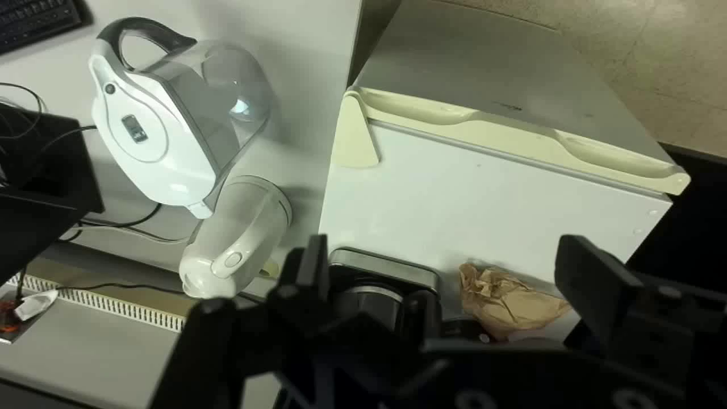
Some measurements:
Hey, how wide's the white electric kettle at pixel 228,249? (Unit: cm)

Roughly 14.0cm.

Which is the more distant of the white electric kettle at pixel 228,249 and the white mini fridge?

The white electric kettle.

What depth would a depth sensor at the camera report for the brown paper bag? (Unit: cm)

Roughly 63.8cm.

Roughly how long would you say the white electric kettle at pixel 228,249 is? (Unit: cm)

Roughly 25.5cm.

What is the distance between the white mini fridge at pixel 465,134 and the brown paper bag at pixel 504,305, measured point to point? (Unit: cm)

Roughly 27.0cm.

